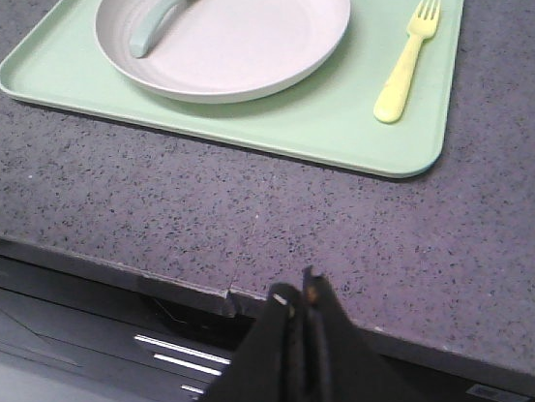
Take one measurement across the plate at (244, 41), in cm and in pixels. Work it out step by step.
Actual size ≈ 20.9 cm
Edge pixels: (95, 34), (342, 34)
Apparent size = 342 − 95 = 247 px
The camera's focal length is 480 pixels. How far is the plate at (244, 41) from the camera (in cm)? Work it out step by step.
Depth = focal length × actual size / apparent size = 480 × 20.9 / 247 = 40.6 cm
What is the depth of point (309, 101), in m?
0.393
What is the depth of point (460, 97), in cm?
39.4
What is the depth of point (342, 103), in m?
0.392
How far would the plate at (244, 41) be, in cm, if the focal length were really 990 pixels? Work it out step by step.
Depth = focal length × actual size / apparent size = 990 × 20.9 / 247 = 83.8 cm
